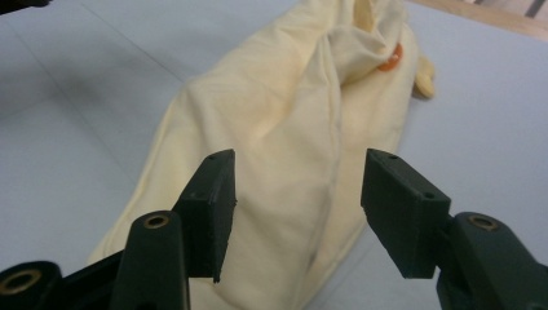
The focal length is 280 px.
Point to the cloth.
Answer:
(291, 129)

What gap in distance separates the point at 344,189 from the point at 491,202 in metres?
0.097

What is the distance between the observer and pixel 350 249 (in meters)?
0.167

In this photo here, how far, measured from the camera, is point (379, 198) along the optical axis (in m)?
0.090

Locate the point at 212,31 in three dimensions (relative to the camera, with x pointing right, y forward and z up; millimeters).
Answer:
(-75, 343, 151)

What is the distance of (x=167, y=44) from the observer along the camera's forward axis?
329mm

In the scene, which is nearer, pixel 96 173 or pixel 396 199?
pixel 396 199

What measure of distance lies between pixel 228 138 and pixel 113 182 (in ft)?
0.317

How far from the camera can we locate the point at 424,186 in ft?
0.245

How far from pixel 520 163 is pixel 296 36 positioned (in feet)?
0.663

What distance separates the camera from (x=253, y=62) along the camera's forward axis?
23.0cm

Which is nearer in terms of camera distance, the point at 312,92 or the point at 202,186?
the point at 202,186

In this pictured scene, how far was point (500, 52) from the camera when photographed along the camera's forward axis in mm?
285

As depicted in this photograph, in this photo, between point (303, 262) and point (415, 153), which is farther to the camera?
point (415, 153)

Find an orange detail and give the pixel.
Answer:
(390,61)

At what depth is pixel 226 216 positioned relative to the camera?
8.7 centimetres

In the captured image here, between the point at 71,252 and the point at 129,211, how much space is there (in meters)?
0.040

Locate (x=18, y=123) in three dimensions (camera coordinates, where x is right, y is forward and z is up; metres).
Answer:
(-0.232, 0.253, 0.028)

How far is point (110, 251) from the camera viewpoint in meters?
0.171
